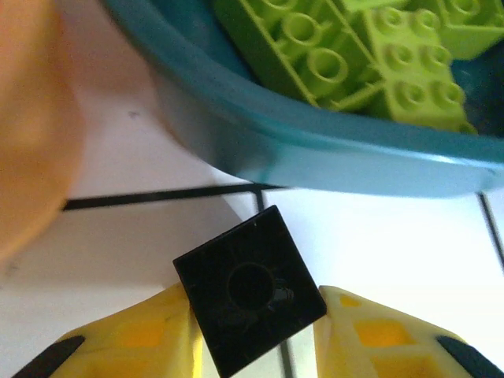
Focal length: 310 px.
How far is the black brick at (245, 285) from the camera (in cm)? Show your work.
True size ~ 3.1 cm
Endpoints: (220, 235), (275, 345)
Size in pixels = sqrt((275 - 220)**2 + (345 - 235)**2) = 123 px
Distance from the camera = focal length * true size / size in pixels = 310 * 3.1 / 123 = 7.8 cm
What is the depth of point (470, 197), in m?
0.13
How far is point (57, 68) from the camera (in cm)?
10.7
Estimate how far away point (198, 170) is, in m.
0.11
